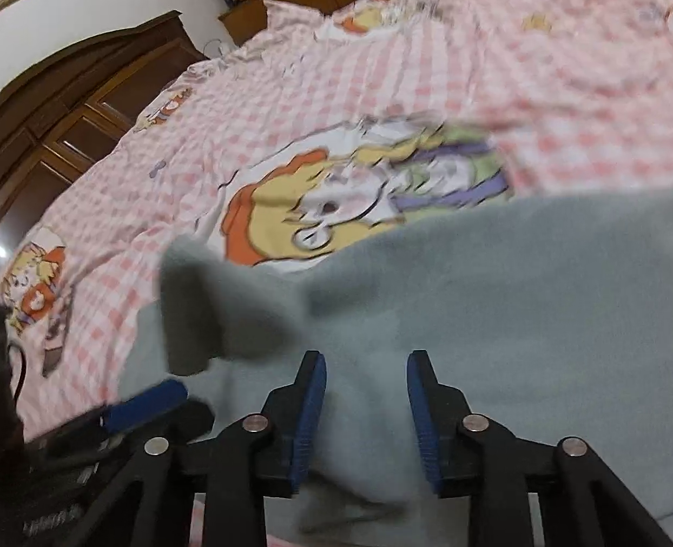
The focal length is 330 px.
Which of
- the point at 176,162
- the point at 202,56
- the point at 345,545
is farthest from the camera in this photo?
the point at 202,56

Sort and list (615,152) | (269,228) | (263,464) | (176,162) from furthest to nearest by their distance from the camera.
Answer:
(176,162), (269,228), (615,152), (263,464)

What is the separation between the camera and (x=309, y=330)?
18.2cm

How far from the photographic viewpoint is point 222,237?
31.5 cm

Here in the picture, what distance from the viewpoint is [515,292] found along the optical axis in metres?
0.151

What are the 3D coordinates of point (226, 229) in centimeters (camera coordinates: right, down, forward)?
(-11.1, -4.4, 32.1)

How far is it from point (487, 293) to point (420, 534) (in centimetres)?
12.5

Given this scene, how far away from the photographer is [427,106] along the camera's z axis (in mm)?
306

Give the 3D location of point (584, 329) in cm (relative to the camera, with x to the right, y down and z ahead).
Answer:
(11.7, 2.7, 12.5)

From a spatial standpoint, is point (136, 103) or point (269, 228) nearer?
point (269, 228)

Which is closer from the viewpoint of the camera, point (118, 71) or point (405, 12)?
point (405, 12)

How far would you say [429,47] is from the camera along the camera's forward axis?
381 mm

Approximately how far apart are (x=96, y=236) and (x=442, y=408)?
25.48 inches

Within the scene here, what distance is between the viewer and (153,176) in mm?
509

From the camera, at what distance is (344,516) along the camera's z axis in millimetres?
127

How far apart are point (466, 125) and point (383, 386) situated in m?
0.226

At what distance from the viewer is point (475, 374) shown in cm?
14.2

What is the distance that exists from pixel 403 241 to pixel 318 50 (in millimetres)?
570

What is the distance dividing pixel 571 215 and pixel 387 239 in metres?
0.107

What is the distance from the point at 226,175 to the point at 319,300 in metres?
0.287

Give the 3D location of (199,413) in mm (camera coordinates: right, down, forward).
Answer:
(-64, 63, 134)

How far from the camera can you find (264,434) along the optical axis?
75 mm

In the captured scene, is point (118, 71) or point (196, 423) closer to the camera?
point (196, 423)
